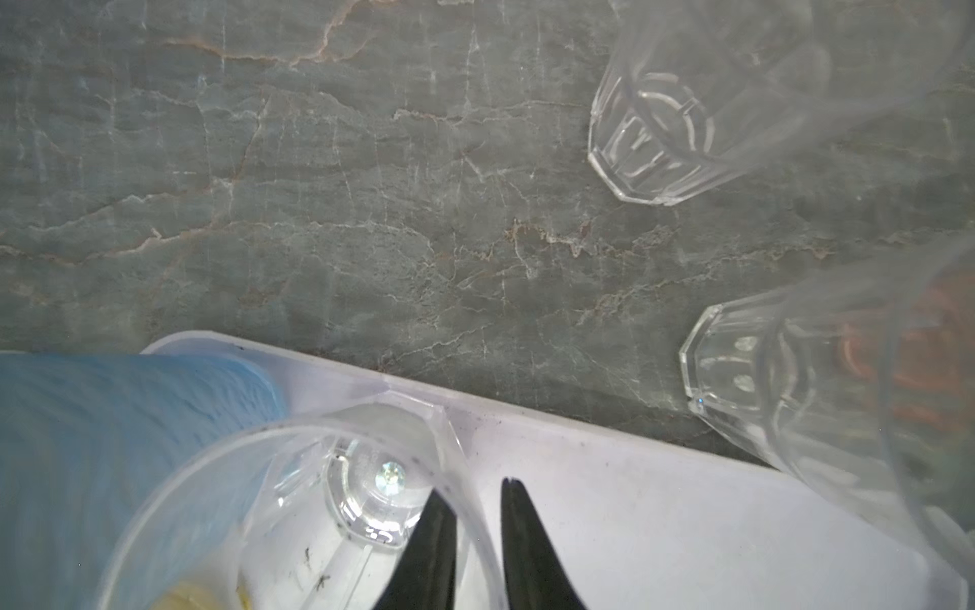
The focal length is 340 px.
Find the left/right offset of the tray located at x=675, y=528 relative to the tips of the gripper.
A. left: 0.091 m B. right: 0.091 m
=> B
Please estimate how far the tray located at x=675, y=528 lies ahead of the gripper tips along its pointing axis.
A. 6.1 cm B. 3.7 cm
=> B
